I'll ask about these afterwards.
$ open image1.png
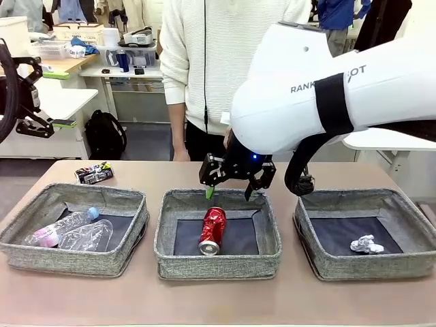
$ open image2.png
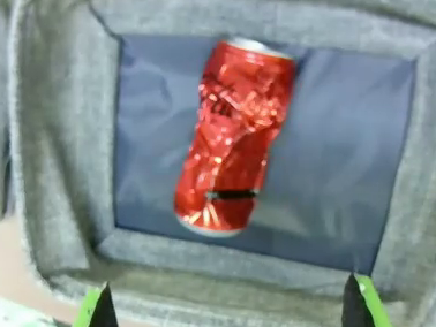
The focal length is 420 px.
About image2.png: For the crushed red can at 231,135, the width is 4.8 centimetres.
